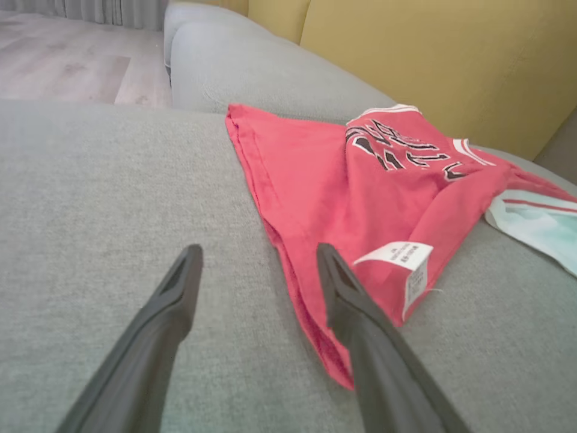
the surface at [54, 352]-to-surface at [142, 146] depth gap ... 13.4 cm
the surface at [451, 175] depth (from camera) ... 28.6 cm
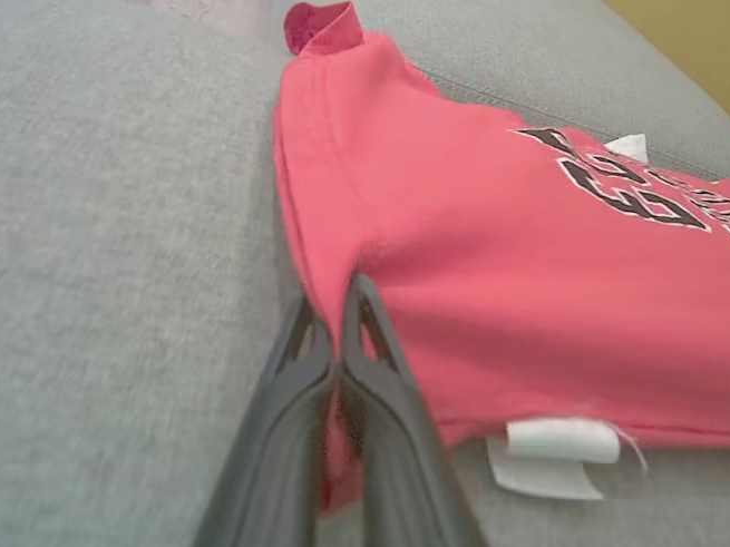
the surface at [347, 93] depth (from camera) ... 17.8 cm
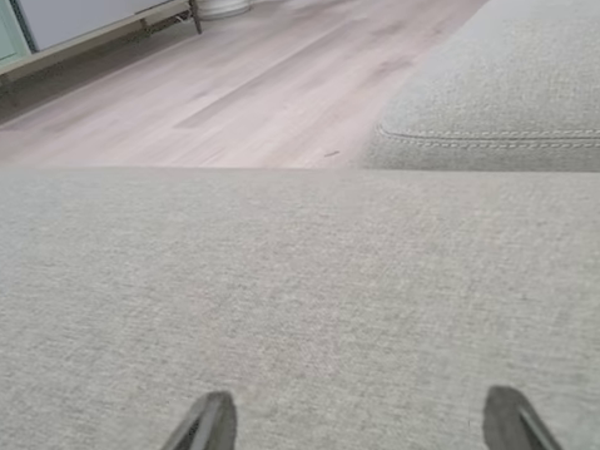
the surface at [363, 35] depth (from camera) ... 242.4 cm
